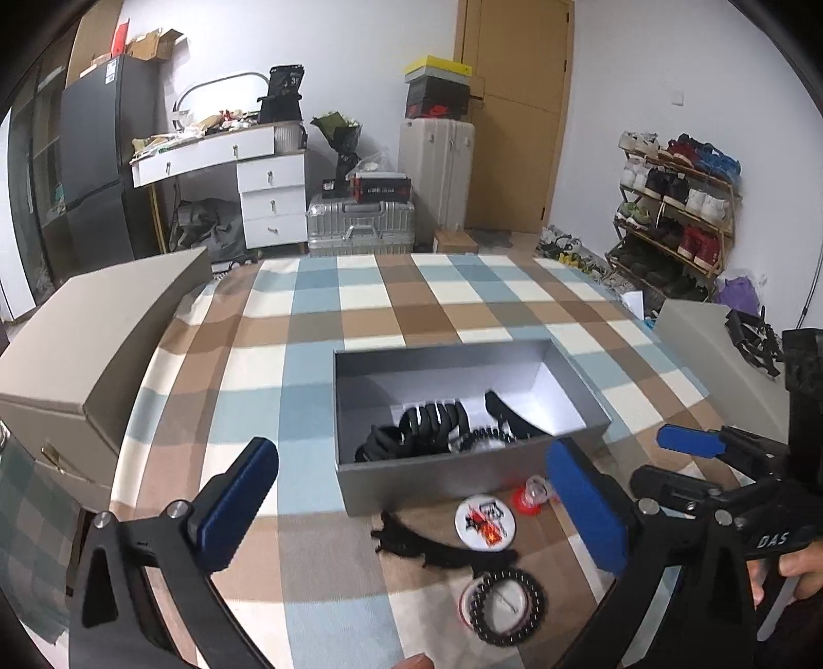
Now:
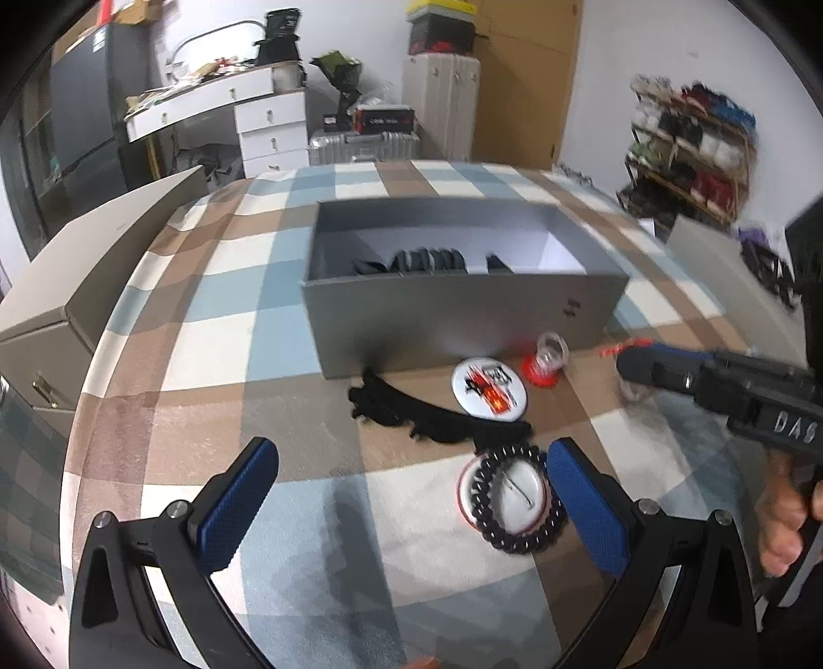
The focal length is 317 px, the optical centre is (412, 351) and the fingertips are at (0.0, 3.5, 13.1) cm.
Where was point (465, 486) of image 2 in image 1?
[465, 601]
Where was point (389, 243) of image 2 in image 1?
[399, 385]
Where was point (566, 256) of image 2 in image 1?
[556, 386]
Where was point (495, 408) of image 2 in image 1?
[489, 541]
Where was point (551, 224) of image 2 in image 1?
[544, 355]
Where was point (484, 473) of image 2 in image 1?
[479, 592]
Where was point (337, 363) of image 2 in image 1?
[359, 504]
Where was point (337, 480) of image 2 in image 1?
[365, 600]
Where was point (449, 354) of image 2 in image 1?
[453, 495]
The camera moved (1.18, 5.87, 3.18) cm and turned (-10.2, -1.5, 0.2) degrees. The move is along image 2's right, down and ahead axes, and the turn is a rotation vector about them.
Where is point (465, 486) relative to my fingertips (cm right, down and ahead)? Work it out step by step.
Match in image 1: (465, 601)
Lens distortion: too large to triangulate
Depth by eye ≈ 13.5 cm
Right of the camera ≈ 2.4 cm
Down from the camera ≈ 6.2 cm
Offset = (right, down, depth) - fingertips = (2.4, 6.2, 13.5) - (0.0, 3.5, 13.1) = (2.4, 2.7, 0.4) cm
Would closing now pinch that exact spot? no
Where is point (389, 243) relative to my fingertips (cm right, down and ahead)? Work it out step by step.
Match in image 1: (399, 385)
Lens distortion: small
Corrected for the turn = (399, 385) rotated by (10.2, 1.5, -0.2) degrees = (407, 328)
Disparity in y = 328 - 243 = 85 px
Pixels from centre = 328 - 351 = -23 px
Depth = (focal length × move down - pixels from centre × move ahead) / disparity = (317 × 5.87 - (-23) × 3.18) / 85 = (1860.79 - (-73.14)) / 85 = 1933.93 / 85 = 22.8 cm
Right of the camera ≈ -1.7 cm
Down from the camera ≈ -8.1 cm
Offset = (right, down, depth) - fingertips = (-1.7, -8.1, 22.8) - (0.0, 3.5, 13.1) = (-1.7, -11.6, 9.7) cm
Would closing now pinch that exact spot? no
